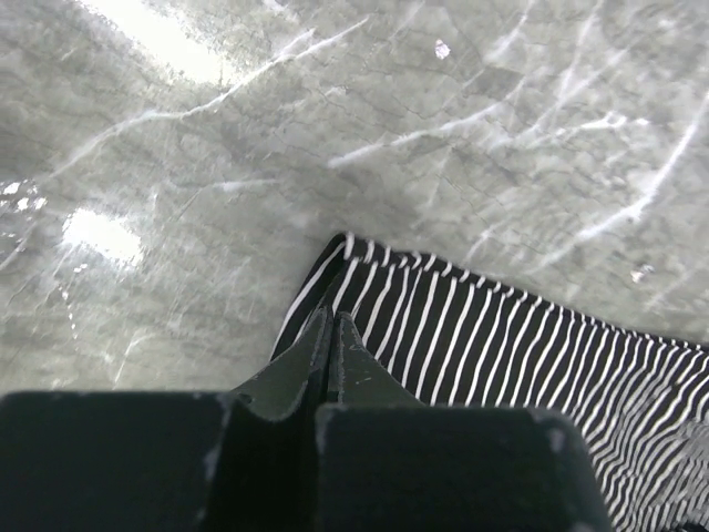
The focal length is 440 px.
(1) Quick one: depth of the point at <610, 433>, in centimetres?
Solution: ~28.9 cm
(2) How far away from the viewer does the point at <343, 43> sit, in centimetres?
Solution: ~16.6 cm
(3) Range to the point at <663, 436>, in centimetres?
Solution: ~30.8 cm
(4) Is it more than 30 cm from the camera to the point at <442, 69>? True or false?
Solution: false
